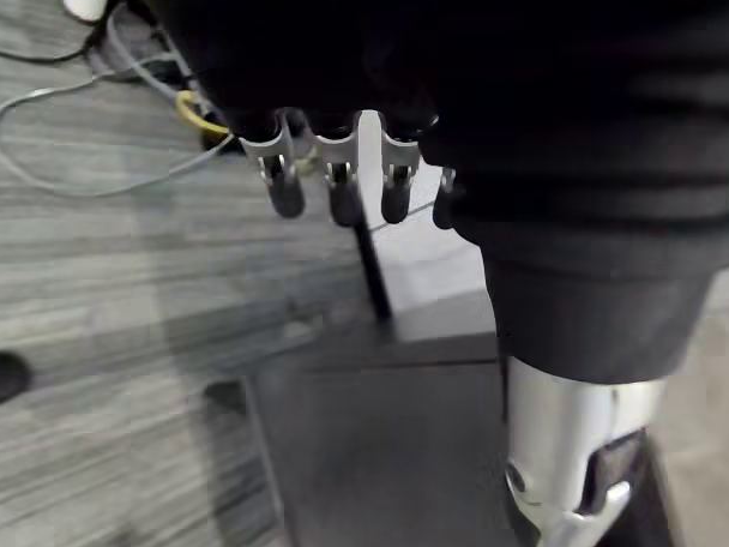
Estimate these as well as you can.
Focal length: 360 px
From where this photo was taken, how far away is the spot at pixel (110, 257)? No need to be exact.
0.56 metres
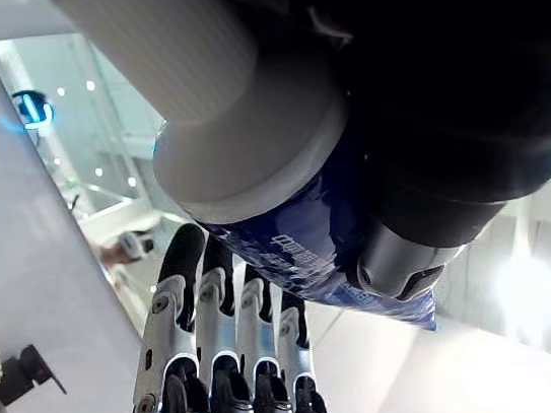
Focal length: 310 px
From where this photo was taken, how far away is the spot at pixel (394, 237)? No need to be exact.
0.09 metres
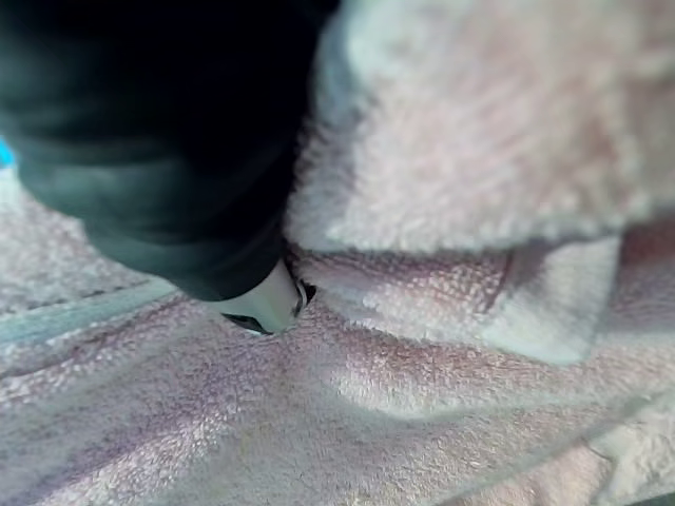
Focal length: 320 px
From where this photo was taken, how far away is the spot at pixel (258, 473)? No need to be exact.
0.11 metres
